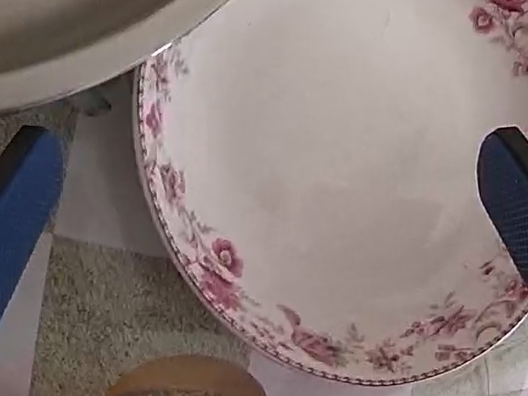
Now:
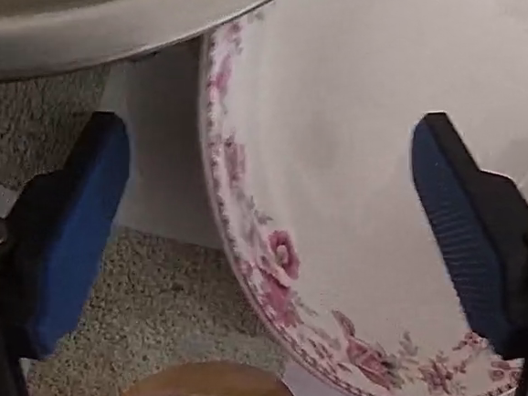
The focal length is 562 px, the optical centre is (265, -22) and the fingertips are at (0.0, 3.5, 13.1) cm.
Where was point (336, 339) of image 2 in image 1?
[280, 326]
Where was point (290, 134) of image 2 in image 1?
[224, 158]
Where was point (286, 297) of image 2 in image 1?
[230, 291]
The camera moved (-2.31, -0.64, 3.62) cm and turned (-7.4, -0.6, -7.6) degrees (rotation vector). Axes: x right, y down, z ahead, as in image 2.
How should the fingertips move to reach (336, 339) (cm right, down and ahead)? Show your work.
In image 1: (280, 326)
Lens distortion: large, but it has little effect on this depth
Corrected for the turn = (280, 326) rotated by (7.4, 0.6, 7.6) degrees = (246, 232)
Disparity in y = 232 - 339 = -107 px
Pixels from centre = 232 - (-22) = 254 px
Depth = (focal length · move down - pixels from centre · move ahead) / disparity = (562 · (-0.64) - 254 · 3.62) / (-107) = (-359.68 - 919.48) / (-107) = -1279.16 / (-107) = 12.0 cm
Right of the camera ≈ 1.8 cm
Down from the camera ≈ 9.1 cm
From the fingertips = (right, down, depth) - fingertips = (1.8, 9.1, 12.0) - (0.0, 3.5, 13.1) = (1.8, 5.6, -1.1) cm
Between the fingers? no
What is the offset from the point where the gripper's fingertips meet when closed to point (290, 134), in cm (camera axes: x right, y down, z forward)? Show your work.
In image 1: (224, 158)
Lens distortion: small
Corrected for the turn = (224, 158) rotated by (7.4, 0.6, 7.6) degrees = (213, 75)
Disparity in x = 213 - 290 = -77 px
Pixels from centre = 213 - 265 = -52 px
Depth = (focal length · move right - pixels from centre · move ahead) / disparity = (562 · (-2.31) - (-52) · 3.62) / (-77) = (-1298.22 - (-188.24)) / (-77) = -1109.98 / (-77) = 14.4 cm
Right of the camera = (x - centre x) · depth / focal length = (290 - 265) · 14.4 / 562 = 0.6 cm
Down from the camera = (y - centre y) · depth / focal length = (134 - (-22)) · 14.4 / 562 = 4.0 cm
From the fingertips = (right, down, depth) - fingertips = (0.6, 4.0, 14.4) - (0.0, 3.5, 13.1) = (0.6, 0.5, 1.3) cm
Between the fingers? maybe
